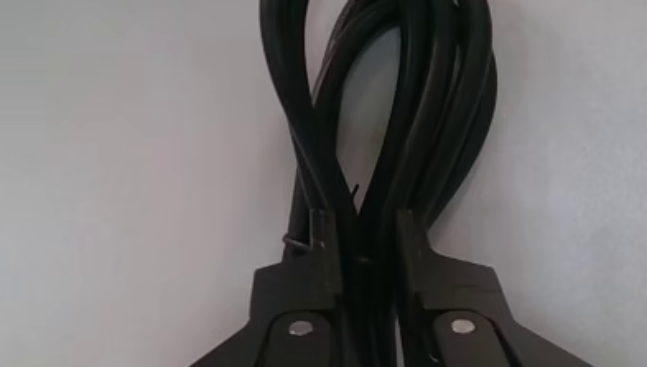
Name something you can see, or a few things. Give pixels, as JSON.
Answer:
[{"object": "power cord", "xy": [387, 73]}]

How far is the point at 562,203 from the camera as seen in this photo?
17.1cm

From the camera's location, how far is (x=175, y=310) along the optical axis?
18.6cm

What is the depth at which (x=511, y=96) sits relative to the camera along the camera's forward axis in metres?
0.171

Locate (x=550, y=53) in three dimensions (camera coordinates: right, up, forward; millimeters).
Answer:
(54, 31, 173)

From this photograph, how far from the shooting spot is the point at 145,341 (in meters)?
0.186

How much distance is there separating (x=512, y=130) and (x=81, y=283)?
118 millimetres

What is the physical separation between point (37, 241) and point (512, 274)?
12.5 cm

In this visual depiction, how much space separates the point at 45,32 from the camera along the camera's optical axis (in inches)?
7.67

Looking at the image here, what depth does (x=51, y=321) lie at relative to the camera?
190 mm

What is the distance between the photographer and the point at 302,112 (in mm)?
160

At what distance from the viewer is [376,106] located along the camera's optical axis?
175mm

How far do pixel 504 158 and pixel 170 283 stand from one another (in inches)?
3.56

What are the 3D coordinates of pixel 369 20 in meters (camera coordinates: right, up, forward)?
(0.010, 0.037, 0.166)

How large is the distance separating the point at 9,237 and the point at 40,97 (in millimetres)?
39
